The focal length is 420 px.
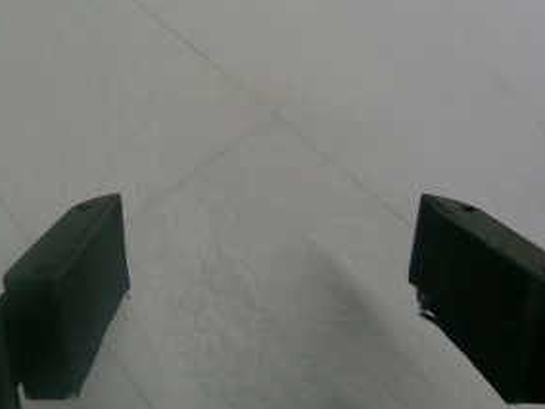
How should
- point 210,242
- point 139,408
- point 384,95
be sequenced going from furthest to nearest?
point 384,95 → point 210,242 → point 139,408

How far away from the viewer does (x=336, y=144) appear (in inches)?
6.01

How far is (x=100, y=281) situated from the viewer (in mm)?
79

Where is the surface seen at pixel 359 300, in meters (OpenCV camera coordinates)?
(0.025, 0.028, 0.126)

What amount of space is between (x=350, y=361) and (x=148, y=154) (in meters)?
0.090

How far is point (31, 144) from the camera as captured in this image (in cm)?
13.5

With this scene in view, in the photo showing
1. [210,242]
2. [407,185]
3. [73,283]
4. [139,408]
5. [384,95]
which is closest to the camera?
[73,283]

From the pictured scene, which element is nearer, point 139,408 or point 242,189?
point 139,408

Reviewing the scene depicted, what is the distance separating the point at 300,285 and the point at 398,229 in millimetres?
38

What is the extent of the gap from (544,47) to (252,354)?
18.6cm

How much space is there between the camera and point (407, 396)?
11.4cm

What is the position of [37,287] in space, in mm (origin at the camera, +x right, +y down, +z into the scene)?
(-35, 12, 60)

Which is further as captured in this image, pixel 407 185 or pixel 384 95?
pixel 384 95

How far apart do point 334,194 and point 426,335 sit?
50 mm

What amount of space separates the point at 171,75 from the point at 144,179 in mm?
48

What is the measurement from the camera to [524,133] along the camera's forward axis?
0.548 ft

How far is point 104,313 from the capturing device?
80 mm

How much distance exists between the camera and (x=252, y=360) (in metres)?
0.113

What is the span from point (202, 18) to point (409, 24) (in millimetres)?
93

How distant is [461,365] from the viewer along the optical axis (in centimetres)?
12.1

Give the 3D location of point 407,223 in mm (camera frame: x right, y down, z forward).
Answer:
(43, 6, 140)

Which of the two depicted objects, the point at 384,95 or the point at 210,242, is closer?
the point at 210,242

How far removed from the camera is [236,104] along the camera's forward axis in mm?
156
